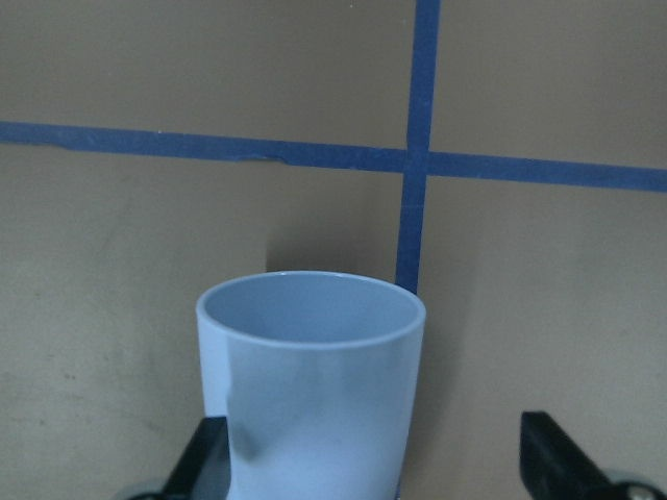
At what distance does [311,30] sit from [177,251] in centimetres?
10.6

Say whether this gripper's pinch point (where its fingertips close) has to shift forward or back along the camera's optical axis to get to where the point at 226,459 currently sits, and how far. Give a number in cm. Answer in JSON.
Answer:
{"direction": "back", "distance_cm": 1.8}

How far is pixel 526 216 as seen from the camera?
20.9 centimetres

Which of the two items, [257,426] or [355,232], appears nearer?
[257,426]

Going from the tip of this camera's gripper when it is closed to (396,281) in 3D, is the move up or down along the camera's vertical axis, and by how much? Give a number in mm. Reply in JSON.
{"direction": "up", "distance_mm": 45}

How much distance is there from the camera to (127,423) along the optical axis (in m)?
0.215

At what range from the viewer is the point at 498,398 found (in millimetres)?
220

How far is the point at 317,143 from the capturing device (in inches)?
7.92

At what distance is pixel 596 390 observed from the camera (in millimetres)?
221

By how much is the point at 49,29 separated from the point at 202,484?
0.599 feet

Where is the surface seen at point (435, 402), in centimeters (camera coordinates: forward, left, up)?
(21.9, -4.5, -6.8)

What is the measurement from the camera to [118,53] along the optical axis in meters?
0.194

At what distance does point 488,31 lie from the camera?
19.8cm

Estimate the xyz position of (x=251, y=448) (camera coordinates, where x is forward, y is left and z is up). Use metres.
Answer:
(0.145, 0.025, -0.059)

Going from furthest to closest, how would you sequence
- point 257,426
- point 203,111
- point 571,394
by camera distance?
point 571,394 → point 203,111 → point 257,426

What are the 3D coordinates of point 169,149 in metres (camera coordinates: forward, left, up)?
(0.200, 0.068, 0.042)

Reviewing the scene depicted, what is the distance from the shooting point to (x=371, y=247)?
208 mm

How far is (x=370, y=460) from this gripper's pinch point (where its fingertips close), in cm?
1.4

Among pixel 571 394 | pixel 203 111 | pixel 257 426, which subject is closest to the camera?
pixel 257 426

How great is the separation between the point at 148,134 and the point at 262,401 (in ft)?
0.400

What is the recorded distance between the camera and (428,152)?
203 mm

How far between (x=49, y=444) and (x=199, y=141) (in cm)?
15.1

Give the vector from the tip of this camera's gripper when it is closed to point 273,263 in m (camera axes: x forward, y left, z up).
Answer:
(0.047, 0.038, 0.053)

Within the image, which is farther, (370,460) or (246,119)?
(246,119)

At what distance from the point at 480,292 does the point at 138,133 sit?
160 millimetres

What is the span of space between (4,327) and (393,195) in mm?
176
